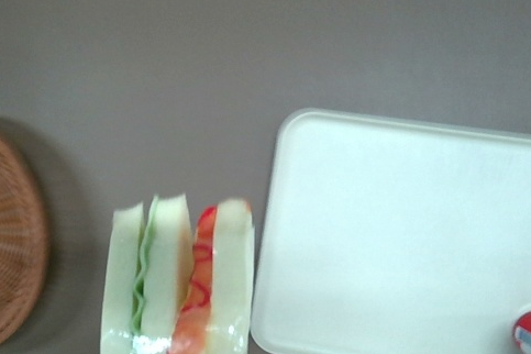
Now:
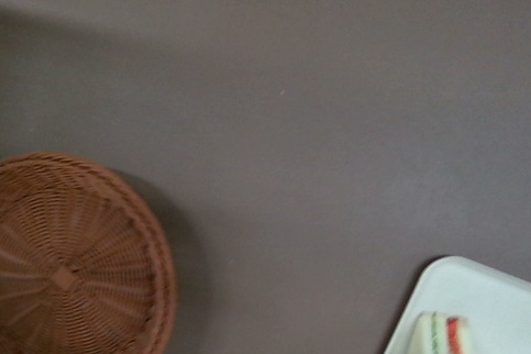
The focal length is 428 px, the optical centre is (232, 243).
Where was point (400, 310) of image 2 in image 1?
[273, 184]
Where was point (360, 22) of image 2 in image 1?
out of view
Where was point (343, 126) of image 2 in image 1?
[171, 13]
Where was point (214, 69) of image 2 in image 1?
out of view
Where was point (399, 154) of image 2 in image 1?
[231, 25]
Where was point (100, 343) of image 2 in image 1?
out of view
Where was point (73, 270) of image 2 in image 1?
out of view
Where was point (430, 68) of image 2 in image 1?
out of view
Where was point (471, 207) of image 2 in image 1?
[313, 59]
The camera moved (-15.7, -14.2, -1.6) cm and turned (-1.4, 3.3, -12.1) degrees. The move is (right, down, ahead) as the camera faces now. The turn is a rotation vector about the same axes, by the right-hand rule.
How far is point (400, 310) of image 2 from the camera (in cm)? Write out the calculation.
Same point in image 1: (273, 184)
Lens distortion: small
With the camera's turn undone = (273, 184) rotated by (1.4, -3.3, 12.1) degrees = (261, 181)
Disparity in x = 261 − 400 = -139 px
Pixels from centre = 261 − 232 = 29 px
Depth = (focal length × move right − pixels from centre × move ahead) / disparity = (428 × (-15.7) − 29 × (-1.6)) / (-139) = (-6719.6 − (-46.4)) / (-139) = -6673.2 / (-139) = 48.0 cm
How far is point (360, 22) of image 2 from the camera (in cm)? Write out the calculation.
Same point in image 1: out of view, so can't triangulate
Depth by eye ≈ 44.8 cm
